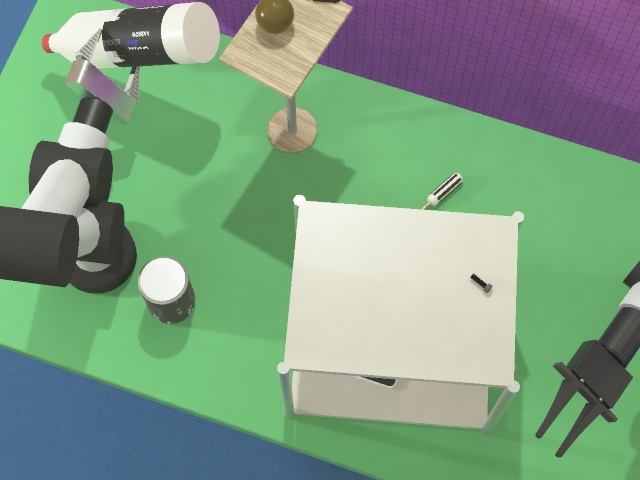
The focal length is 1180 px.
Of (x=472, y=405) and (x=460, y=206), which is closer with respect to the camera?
(x=472, y=405)

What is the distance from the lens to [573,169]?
6.228 feet

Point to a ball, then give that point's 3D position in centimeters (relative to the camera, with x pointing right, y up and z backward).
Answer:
[274, 15], at (-6.1, 30.2, -158.4)

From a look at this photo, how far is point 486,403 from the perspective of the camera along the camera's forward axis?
1753 millimetres

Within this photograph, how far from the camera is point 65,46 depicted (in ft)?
5.95

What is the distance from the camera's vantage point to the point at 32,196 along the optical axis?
156.0 centimetres

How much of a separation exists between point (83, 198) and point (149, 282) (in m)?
0.17

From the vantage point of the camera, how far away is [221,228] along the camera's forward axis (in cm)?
186.6

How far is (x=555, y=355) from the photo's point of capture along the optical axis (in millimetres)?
1791

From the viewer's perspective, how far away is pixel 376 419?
174.7 centimetres

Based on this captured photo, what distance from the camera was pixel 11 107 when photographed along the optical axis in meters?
1.94

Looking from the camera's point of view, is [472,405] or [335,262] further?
[472,405]

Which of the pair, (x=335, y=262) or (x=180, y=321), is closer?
(x=335, y=262)

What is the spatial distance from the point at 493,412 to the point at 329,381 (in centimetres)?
26.8

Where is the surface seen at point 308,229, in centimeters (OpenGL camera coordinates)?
(-1.5, 1.4, -156.6)

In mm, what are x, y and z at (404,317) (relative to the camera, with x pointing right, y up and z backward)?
(109, -100, -1523)

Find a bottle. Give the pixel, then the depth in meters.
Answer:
(142, 35), 1.729 meters

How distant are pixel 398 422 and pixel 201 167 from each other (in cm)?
51.8

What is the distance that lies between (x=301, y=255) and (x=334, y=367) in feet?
0.52
